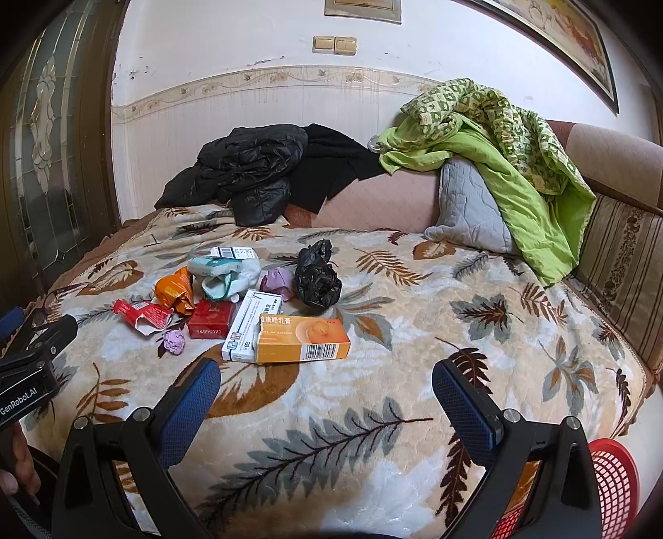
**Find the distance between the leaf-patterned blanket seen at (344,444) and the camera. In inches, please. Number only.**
7.6

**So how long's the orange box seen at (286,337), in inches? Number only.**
4.0

